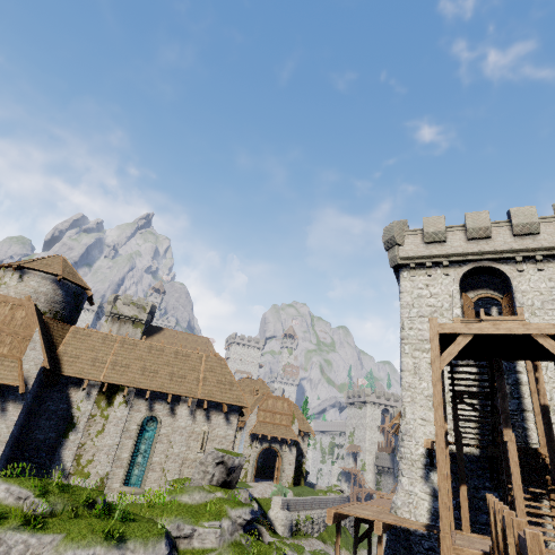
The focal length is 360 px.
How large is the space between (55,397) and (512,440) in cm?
2311

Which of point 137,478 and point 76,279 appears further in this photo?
point 76,279

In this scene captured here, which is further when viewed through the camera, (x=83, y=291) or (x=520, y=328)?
(x=83, y=291)

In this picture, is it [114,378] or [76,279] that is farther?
[76,279]

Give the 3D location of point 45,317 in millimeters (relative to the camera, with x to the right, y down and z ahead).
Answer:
(-14487, 2389, 23536)

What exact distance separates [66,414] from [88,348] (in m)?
3.94

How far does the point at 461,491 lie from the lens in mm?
14057

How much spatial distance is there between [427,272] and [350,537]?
31928mm

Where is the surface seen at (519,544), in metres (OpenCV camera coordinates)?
(2.47, 2.70, 3.79)

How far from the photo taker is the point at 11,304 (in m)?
20.4

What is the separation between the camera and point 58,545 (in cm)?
1319

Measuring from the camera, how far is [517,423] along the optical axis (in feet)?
59.1

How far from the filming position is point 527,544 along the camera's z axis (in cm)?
308

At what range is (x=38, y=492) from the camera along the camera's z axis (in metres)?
14.5

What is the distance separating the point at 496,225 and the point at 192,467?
24.1m

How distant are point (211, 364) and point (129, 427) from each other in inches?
253

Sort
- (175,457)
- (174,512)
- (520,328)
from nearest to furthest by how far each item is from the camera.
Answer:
1. (520,328)
2. (174,512)
3. (175,457)

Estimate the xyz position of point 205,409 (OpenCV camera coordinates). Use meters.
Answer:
(-4.59, 8.43, 24.19)

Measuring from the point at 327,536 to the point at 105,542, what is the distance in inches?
1131

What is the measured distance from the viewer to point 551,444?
13.5 meters

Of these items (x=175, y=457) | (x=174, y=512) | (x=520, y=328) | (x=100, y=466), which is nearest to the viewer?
(x=520, y=328)

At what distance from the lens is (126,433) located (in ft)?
74.9

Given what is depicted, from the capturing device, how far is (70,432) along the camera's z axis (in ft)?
71.3
